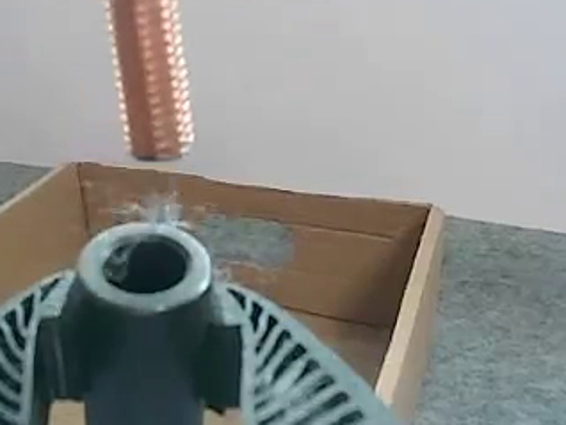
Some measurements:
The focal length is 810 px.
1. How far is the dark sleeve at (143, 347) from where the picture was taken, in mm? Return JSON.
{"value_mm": 109}
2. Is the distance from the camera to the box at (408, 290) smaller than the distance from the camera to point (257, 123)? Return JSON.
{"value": true}
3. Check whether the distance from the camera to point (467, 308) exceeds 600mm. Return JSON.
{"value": false}
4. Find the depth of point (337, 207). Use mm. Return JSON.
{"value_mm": 373}
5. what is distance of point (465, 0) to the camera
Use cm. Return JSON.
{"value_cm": 41.9}
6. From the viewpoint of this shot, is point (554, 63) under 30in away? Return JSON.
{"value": true}
